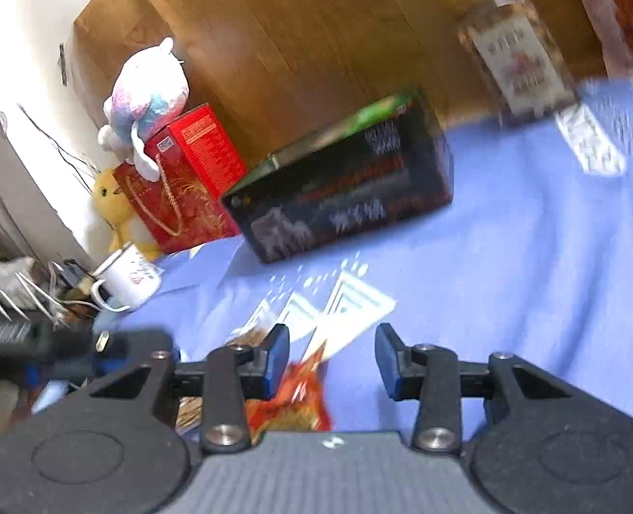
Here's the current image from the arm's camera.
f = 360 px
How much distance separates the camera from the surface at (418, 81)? I'd estimate 0.413m.
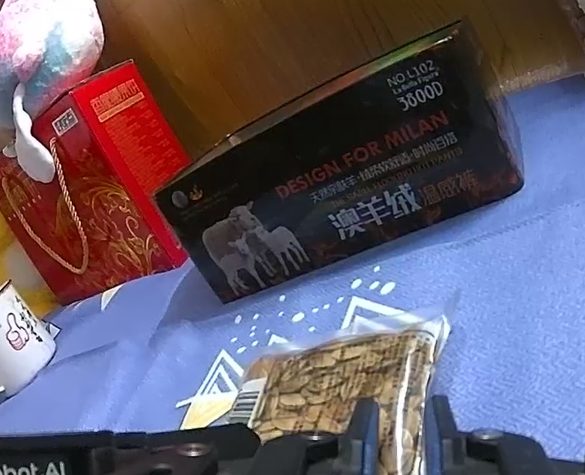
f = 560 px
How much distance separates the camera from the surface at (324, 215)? I'd estimate 0.300m.
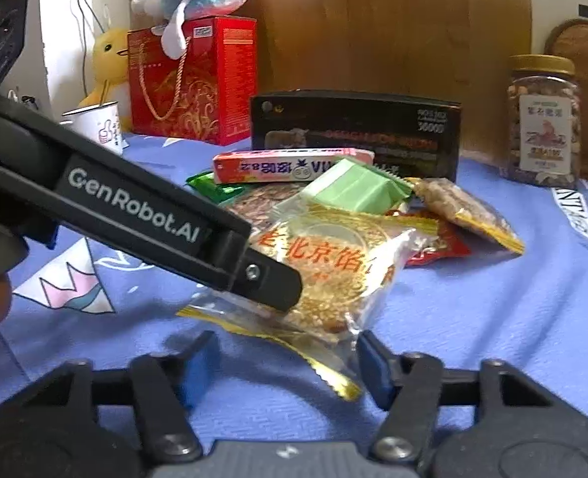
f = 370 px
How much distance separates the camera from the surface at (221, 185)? I'd estimate 0.302m.
